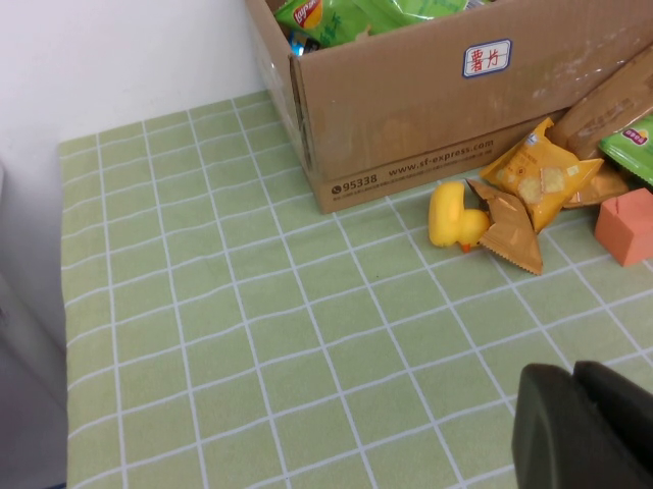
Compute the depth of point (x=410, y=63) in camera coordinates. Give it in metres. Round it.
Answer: 0.44
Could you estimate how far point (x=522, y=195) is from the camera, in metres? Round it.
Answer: 0.48
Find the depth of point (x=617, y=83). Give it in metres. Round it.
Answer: 0.51
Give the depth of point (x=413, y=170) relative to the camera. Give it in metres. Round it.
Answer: 0.52
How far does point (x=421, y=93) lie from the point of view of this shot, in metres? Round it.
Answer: 0.46
